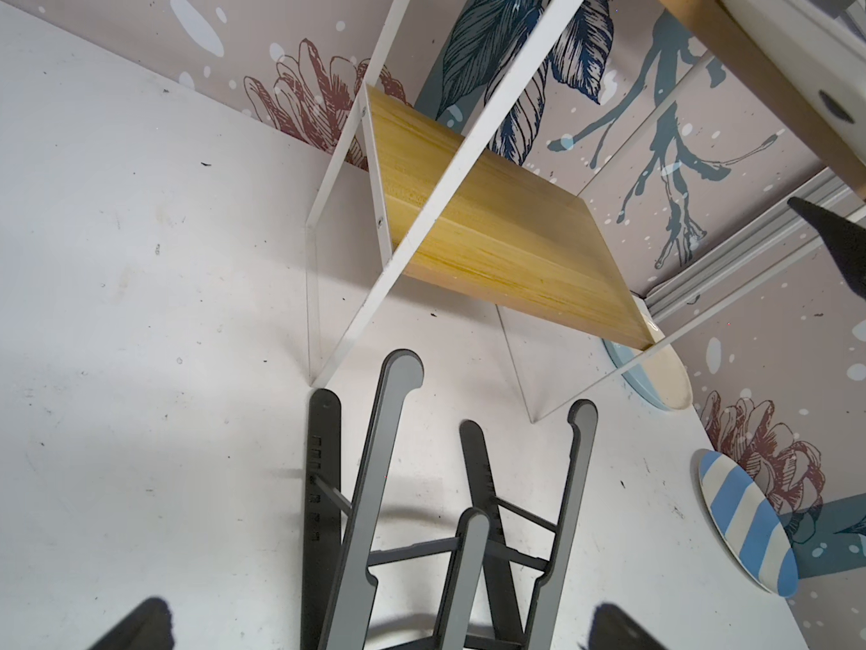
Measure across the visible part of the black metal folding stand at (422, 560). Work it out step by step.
True size ≈ 20.5 cm
Endpoints: (303, 557), (566, 565)
Size in pixels = √((566 − 303)² + (565 − 557)²) = 263 px
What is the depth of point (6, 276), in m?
0.32
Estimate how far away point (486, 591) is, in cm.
38.3
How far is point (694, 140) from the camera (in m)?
0.68
